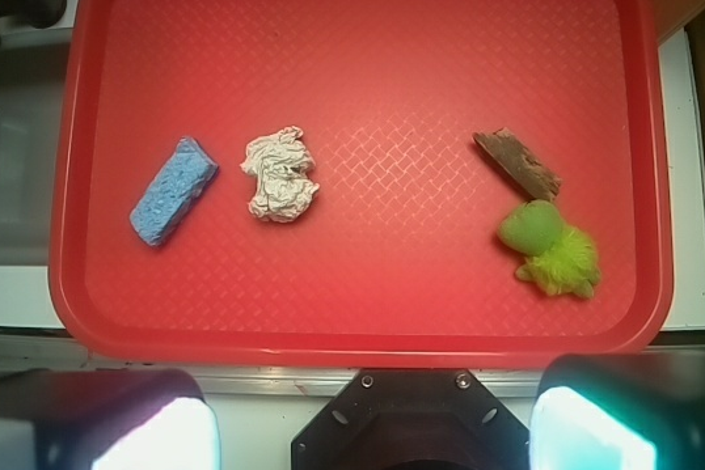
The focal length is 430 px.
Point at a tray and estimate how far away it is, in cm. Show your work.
Pixel: (355, 321)
Edges: (60, 143), (664, 154)
Size in pixels = sqrt((664 - 60)^2 + (154 - 143)^2) = 604 px
Physical size ≈ 42.4 cm
Depth = focal length * physical size / size in pixels = 430 * 42.4 / 604 = 30.2 cm
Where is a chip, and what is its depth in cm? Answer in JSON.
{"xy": [518, 161], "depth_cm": 28.5}
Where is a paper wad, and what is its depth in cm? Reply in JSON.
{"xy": [279, 176], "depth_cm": 28.1}
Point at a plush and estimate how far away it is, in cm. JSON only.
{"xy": [552, 248], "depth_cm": 27.5}
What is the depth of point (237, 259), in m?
0.297
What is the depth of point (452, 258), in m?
0.295
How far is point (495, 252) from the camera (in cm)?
29.4
